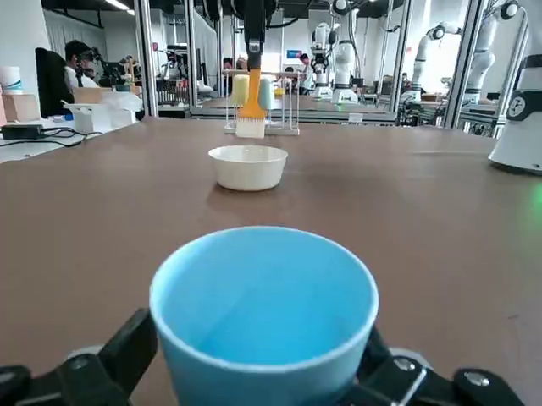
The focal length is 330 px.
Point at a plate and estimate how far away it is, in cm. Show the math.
Location: (247, 166)
Opposite edges: (215, 168), (284, 168)
Span in pixels = 284 - 215 = 69 px
Real span ≈ 9.8 cm
Distance from the camera = focal length * real span / span in pixels = 330 * 9.8 / 69 = 46.9 cm
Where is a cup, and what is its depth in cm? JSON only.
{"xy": [264, 314], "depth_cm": 15.6}
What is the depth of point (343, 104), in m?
2.434
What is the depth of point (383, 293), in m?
0.249
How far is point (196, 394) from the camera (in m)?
0.094
